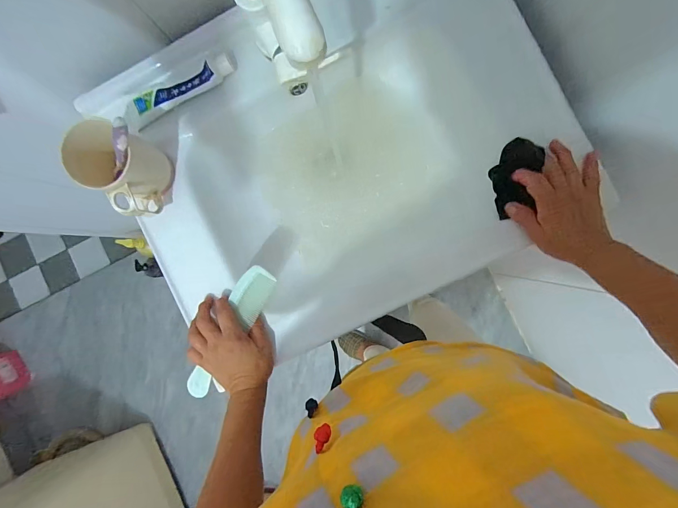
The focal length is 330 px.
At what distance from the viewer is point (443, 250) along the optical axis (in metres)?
0.490

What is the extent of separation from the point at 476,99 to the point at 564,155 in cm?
14.1

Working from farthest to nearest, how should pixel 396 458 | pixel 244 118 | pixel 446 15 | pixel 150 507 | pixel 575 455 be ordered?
pixel 150 507
pixel 244 118
pixel 446 15
pixel 396 458
pixel 575 455

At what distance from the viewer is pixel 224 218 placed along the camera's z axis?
0.517m

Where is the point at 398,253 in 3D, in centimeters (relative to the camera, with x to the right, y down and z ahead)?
(9.1, 0.0, 50.8)

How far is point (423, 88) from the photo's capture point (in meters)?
0.491

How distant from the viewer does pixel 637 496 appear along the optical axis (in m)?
0.142

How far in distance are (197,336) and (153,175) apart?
0.228m

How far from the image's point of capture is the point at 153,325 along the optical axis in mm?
1254

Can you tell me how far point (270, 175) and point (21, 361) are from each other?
1469 mm

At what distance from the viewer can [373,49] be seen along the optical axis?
0.494 metres

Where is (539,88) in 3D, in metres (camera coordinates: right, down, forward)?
(0.263, -0.217, 0.437)

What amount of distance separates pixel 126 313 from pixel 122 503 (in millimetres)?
669

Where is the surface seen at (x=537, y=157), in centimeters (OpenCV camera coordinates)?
(24.2, -11.9, 40.8)

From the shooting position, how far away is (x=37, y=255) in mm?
1394

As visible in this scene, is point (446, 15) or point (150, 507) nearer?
point (446, 15)

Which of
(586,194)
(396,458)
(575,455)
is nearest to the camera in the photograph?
(575,455)

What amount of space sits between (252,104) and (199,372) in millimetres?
415

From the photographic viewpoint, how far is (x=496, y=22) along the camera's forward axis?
0.437m

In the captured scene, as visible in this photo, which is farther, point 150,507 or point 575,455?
point 150,507

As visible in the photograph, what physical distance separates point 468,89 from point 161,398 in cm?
139.4

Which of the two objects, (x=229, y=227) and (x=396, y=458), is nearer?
(x=396, y=458)

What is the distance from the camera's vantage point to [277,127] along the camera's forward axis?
548mm
